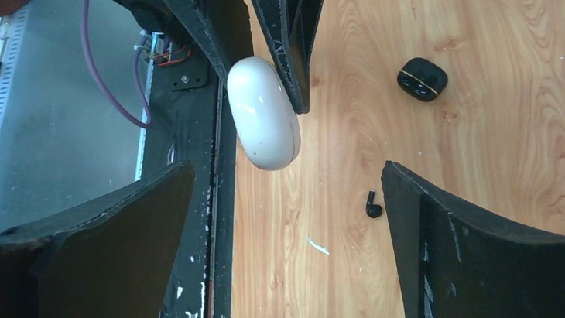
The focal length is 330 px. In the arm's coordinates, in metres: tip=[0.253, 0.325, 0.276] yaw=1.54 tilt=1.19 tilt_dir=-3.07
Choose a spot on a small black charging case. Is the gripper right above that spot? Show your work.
Small black charging case: at (421, 78)
Where the gripper would land: (283, 170)
Gap right in the image ≈ 0.090 m
Gap up in the image ≈ 0.143 m
Image right, in the arm's axes = (cos(yaw), sin(yaw)) = (cos(1.54), sin(1.54)) = (0.031, 1.000)
Image up, in the arm's axes = (-sin(yaw), cos(yaw)) = (-1.000, 0.031)
Move = gap right * image right + gap up * image up = 0.090 * (0.031, 1.000) + 0.143 * (-1.000, 0.031) = (-0.140, 0.094) m
New position = tip + move = (0.253, 0.325) + (-0.140, 0.094) = (0.113, 0.419) m
Length of the move = sqrt((-0.140)^2 + 0.094^2) = 0.169 m
Lined up (within 0.02 m)? 0.169 >= 0.02, so no
